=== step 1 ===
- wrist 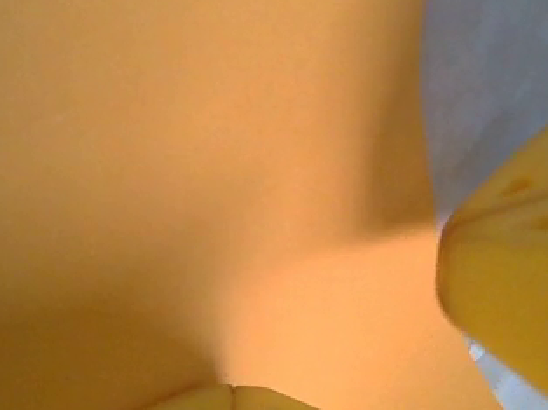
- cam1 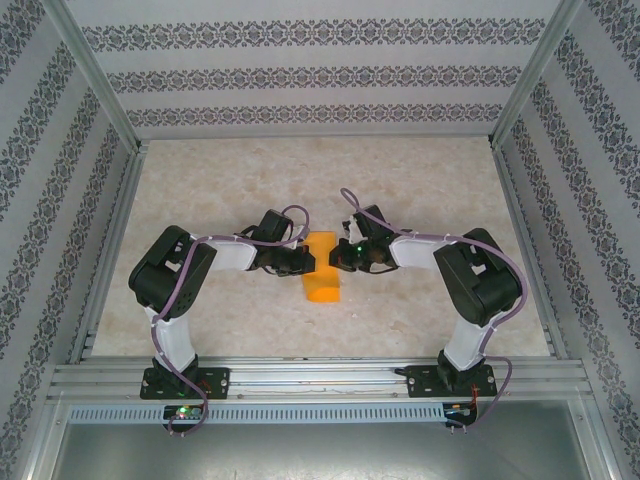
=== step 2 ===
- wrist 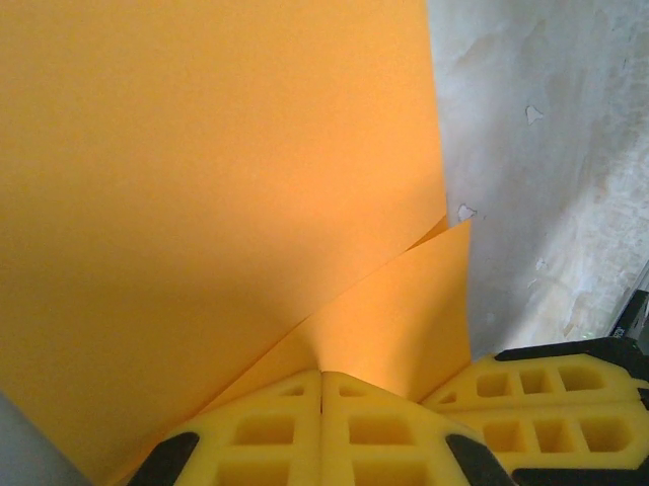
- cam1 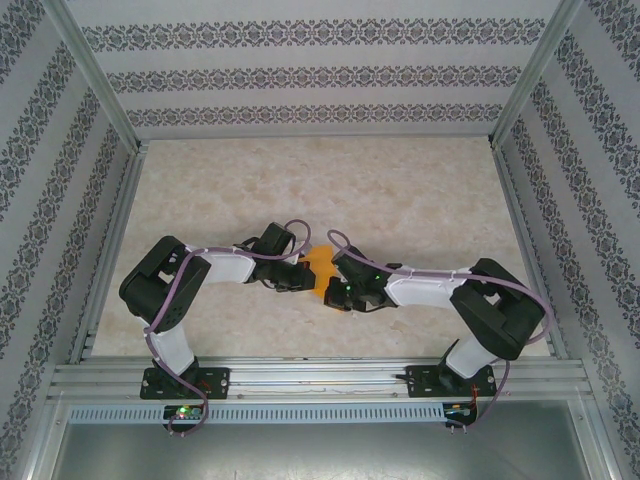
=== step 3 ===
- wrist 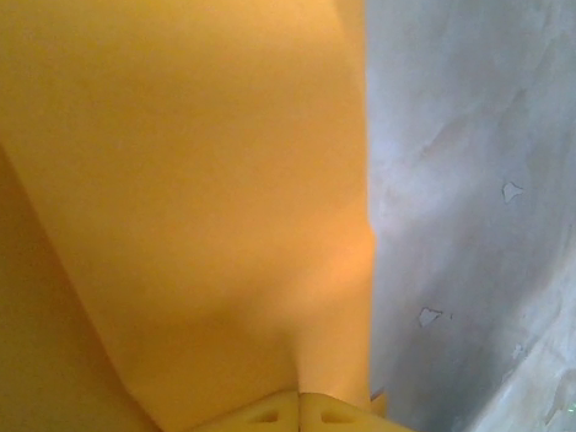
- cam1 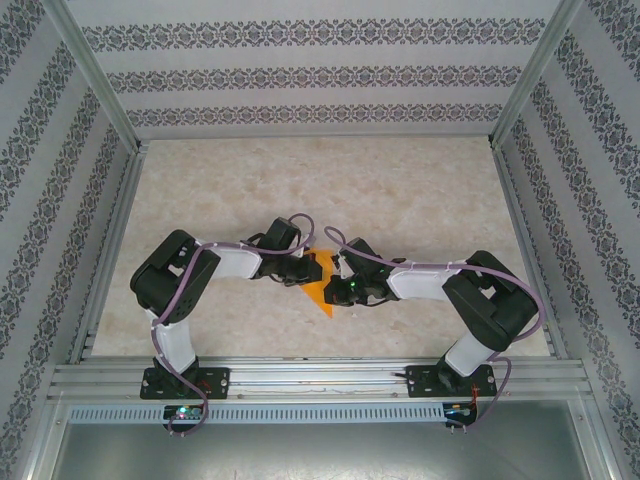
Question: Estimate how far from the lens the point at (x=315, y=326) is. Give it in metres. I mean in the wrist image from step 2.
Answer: About 0.090 meters

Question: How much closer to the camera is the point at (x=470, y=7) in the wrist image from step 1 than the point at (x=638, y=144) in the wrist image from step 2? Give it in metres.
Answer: 0.139 meters

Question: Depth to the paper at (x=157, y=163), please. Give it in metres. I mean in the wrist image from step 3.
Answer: About 0.064 meters

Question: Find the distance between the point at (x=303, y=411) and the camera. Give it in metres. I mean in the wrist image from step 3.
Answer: About 0.080 meters

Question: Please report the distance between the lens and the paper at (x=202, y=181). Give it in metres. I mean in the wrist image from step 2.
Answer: About 0.065 meters

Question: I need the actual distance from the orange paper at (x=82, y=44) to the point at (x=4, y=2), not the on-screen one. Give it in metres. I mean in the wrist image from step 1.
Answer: About 0.009 meters

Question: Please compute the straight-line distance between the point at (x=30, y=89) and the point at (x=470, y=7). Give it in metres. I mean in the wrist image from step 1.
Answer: About 0.089 meters

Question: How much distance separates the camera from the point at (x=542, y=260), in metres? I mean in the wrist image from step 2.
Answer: About 0.185 meters

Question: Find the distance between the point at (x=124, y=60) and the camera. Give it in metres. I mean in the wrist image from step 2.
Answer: About 0.054 meters

